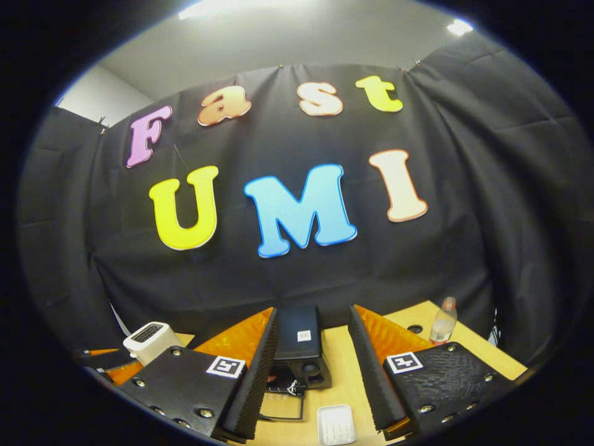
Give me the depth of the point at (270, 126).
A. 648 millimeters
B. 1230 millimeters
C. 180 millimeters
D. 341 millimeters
A.
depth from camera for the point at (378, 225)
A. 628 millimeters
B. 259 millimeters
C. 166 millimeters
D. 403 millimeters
A.
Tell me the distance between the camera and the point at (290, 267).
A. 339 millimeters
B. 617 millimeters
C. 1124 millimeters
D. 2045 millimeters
B.
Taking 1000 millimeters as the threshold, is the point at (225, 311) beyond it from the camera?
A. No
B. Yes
A.
